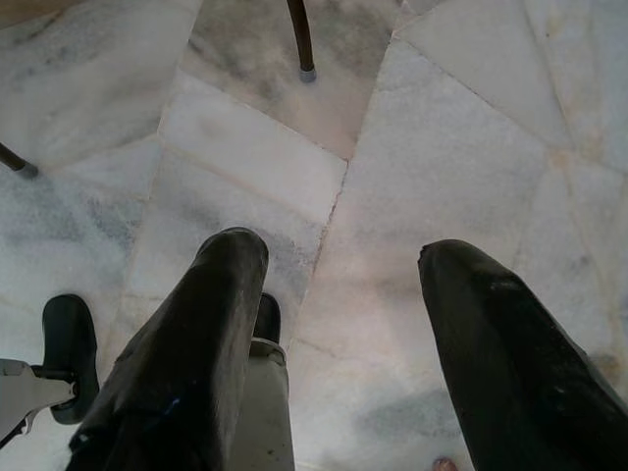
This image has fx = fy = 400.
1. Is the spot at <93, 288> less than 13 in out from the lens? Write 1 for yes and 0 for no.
0
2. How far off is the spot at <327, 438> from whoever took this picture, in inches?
25.7
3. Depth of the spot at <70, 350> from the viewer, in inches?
23.2
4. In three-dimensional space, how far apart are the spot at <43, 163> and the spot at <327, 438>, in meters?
0.649
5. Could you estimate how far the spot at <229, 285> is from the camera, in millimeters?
72
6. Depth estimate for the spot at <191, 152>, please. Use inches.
25.5
